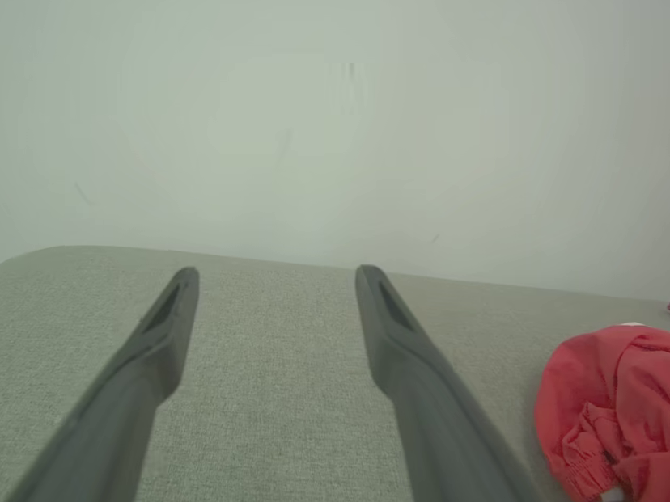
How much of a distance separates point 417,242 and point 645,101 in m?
0.389

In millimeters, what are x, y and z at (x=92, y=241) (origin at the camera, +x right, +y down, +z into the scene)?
(-400, -18, 595)

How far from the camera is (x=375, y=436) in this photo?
0.848ft

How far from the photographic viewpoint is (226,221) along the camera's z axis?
0.619m

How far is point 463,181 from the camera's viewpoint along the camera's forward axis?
655 mm

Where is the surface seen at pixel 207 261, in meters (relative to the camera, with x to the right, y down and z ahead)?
(-0.154, 0.012, 0.459)

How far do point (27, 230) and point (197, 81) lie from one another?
37.5cm

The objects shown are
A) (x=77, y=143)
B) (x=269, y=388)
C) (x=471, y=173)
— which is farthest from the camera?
(x=471, y=173)

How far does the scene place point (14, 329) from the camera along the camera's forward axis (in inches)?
11.30

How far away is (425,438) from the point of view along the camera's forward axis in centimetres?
7.2

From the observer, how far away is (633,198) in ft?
2.316

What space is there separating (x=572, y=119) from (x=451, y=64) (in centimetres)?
20.9

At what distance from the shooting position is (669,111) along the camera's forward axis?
0.661 m

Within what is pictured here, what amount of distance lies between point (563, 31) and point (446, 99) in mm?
179

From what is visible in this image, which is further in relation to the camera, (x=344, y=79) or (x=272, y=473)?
(x=344, y=79)

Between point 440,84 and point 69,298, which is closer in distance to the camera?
point 69,298

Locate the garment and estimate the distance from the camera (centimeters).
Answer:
(651, 412), 23.6 centimeters

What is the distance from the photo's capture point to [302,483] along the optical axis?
0.721 feet
